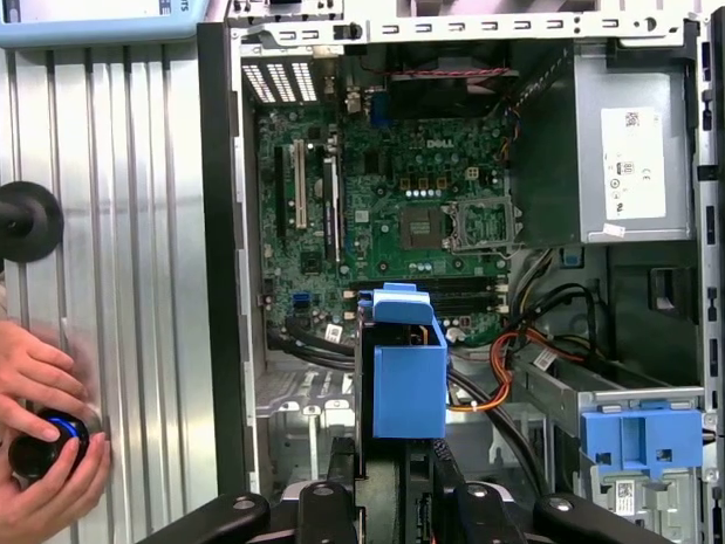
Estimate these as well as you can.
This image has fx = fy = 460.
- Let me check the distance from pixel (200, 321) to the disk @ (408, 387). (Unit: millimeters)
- 397 millimeters
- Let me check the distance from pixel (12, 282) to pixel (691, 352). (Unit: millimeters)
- 629 millimeters
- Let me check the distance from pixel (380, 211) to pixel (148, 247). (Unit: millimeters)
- 243 millimeters
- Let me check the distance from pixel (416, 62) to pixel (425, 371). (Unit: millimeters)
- 266 millimeters
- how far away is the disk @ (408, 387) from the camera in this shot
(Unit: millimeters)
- 129 millimeters
